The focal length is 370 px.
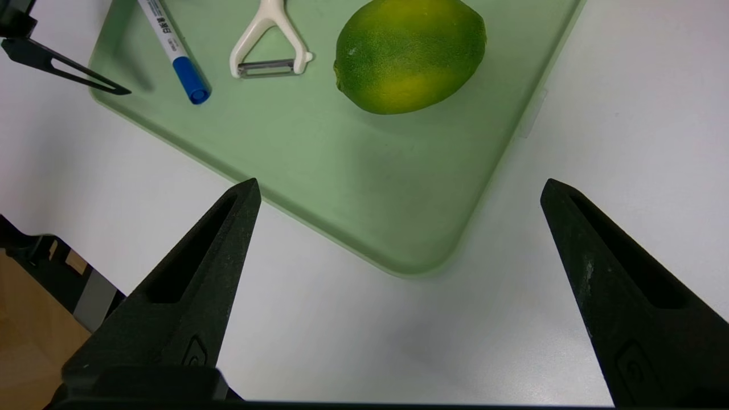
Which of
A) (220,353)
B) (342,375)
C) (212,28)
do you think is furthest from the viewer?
(212,28)

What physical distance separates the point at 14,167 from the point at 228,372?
34.5 centimetres

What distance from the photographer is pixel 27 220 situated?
38.5 cm

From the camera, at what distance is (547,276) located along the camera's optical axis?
210 mm

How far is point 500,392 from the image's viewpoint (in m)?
0.214

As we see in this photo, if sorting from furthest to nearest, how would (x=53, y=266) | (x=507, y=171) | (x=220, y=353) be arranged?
(x=53, y=266), (x=220, y=353), (x=507, y=171)

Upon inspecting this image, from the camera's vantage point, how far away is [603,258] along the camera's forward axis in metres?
0.080

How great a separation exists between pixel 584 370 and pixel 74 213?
44.2cm

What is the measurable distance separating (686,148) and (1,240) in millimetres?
728

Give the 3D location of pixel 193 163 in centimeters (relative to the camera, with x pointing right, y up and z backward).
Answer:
(-14.5, 3.7, -30.8)

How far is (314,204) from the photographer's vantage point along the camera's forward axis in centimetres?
26.3

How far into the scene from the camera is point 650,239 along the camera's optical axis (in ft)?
0.636

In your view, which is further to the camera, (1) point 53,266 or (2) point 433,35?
(1) point 53,266

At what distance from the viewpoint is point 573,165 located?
8.24 inches

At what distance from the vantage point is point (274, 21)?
0.912 feet

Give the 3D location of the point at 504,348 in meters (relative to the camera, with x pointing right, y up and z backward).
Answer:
(0.080, -0.083, -0.215)

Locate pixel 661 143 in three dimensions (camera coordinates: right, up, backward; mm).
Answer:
(157, 34, -195)

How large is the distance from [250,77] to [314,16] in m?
0.067

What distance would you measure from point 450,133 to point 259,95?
0.151 meters

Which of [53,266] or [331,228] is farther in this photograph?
[53,266]

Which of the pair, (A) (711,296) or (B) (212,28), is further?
(B) (212,28)

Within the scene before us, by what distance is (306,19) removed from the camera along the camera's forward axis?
0.906 feet

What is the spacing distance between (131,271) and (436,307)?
271 mm
